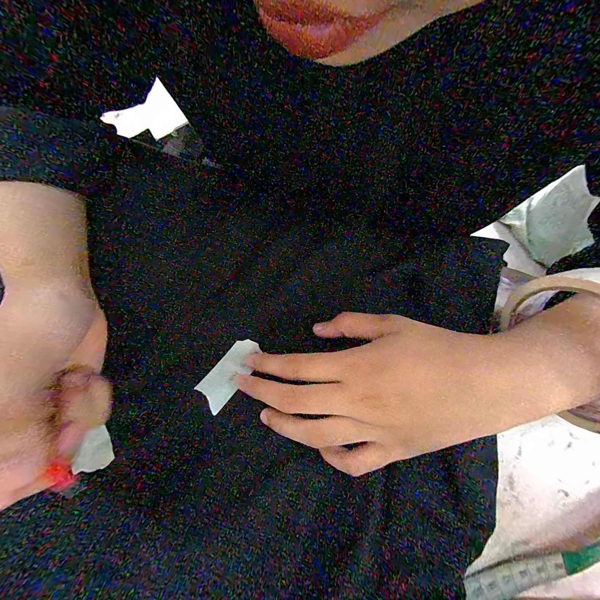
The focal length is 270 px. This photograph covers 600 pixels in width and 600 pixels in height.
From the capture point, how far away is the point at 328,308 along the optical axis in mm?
296

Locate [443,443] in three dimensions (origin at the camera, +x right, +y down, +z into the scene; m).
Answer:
(0.085, 0.085, 0.162)

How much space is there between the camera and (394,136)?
280 mm

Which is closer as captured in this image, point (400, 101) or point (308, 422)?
point (308, 422)

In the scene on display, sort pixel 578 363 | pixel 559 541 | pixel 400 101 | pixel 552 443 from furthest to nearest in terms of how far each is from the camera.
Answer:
pixel 400 101, pixel 552 443, pixel 559 541, pixel 578 363

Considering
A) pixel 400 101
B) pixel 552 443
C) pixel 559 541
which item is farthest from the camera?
pixel 400 101

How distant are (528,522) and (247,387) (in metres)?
0.202

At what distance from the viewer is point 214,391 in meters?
0.200

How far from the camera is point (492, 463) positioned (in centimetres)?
17.2

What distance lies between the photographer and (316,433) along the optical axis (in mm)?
167

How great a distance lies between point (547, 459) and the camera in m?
0.189

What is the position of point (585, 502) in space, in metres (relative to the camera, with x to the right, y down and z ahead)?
(0.188, 0.133, 0.180)

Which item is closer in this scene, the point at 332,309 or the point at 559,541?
the point at 559,541

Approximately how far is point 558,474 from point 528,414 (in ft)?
0.283

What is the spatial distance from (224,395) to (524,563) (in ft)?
0.708

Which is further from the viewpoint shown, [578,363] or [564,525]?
[564,525]

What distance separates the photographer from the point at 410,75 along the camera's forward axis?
26.5 cm

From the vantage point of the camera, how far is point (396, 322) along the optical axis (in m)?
0.183

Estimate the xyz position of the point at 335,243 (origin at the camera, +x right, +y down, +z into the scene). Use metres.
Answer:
(0.040, -0.064, 0.311)

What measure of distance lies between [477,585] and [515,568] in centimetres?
2.6

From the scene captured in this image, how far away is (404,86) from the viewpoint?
0.271 metres

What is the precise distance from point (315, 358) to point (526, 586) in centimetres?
18.3
